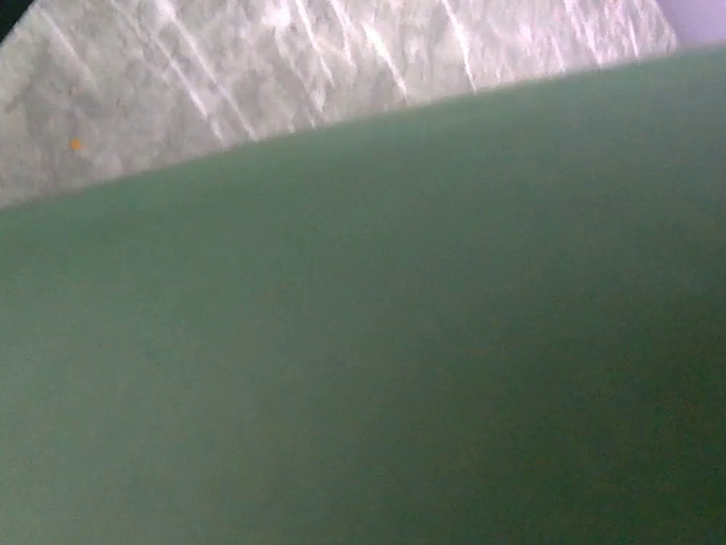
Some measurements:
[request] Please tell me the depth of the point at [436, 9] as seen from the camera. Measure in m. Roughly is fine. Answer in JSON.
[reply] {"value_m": 0.22}
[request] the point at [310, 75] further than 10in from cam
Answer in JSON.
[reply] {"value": false}
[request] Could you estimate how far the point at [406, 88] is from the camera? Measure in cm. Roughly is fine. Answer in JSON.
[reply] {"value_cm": 20}
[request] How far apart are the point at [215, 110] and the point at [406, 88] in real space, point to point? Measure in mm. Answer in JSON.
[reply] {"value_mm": 76}
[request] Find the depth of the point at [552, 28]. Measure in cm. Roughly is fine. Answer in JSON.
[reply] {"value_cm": 27}
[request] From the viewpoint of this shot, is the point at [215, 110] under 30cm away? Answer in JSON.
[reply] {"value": true}
